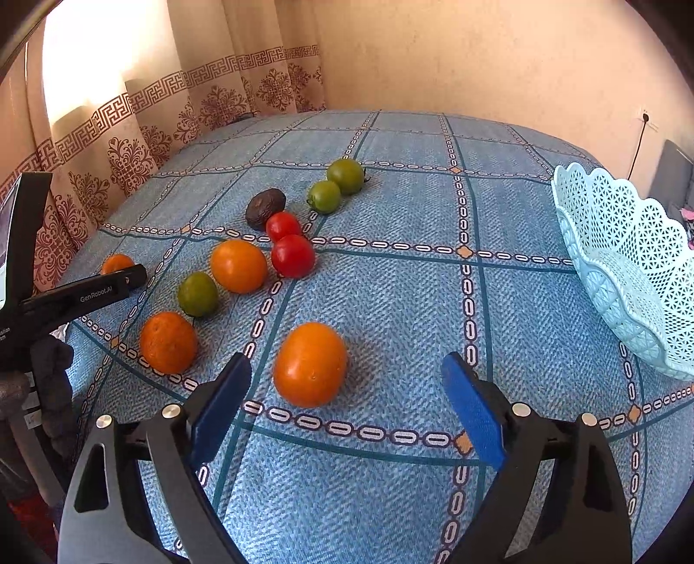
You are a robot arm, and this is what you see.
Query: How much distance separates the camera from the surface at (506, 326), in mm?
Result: I'd say 140 millimetres.
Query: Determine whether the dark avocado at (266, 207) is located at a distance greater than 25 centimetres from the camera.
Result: Nope
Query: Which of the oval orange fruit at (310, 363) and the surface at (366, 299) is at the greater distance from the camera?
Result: The surface at (366, 299) is farther.
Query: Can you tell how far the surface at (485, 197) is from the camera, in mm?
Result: It's roughly 216 millimetres from the lens.
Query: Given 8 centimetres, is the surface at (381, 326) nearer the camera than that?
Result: Nope
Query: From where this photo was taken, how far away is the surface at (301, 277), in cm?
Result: Somewhere near 18.3 centimetres.
